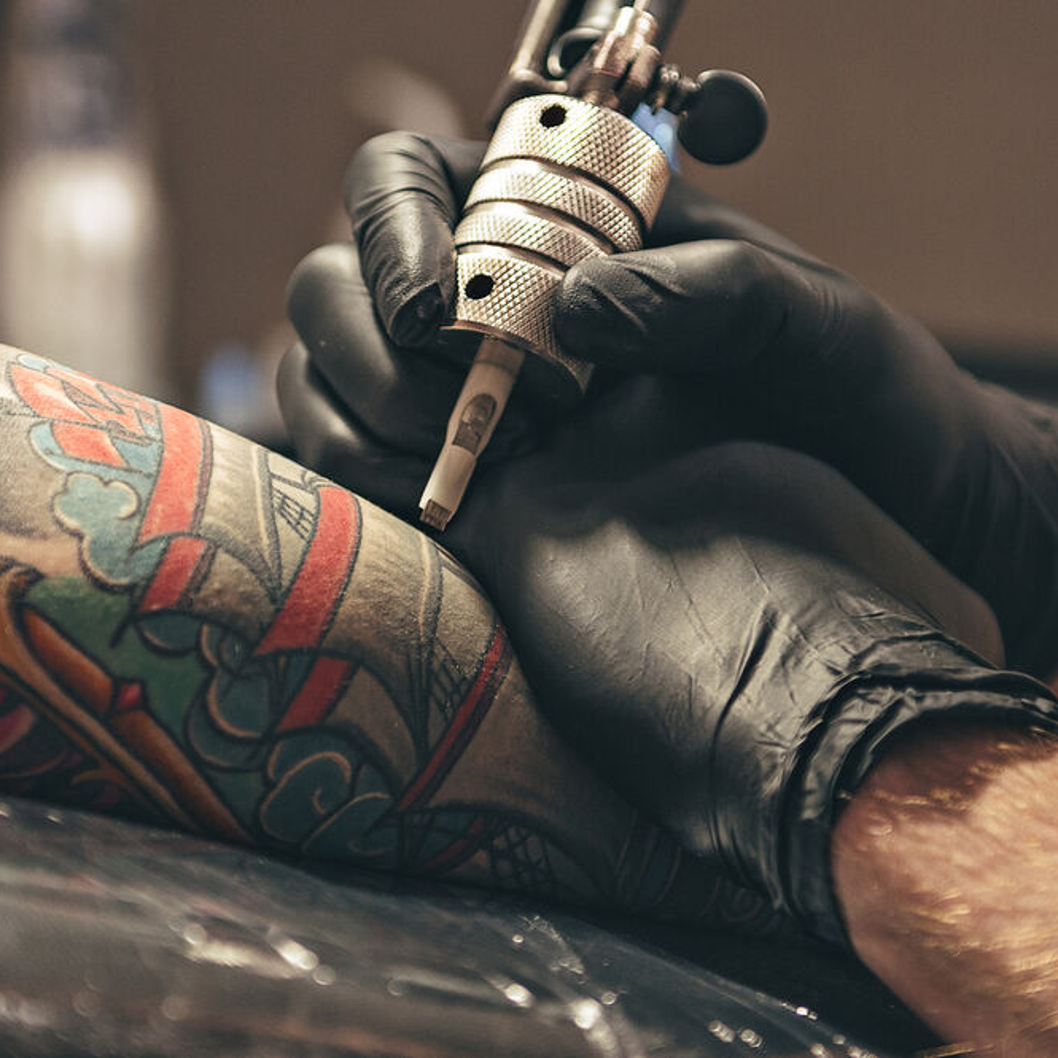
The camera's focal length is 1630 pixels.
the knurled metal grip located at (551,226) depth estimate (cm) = 30
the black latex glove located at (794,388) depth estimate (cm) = 33
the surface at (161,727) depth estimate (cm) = 28
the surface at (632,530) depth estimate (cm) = 31
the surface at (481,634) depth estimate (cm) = 31
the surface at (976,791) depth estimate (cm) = 27
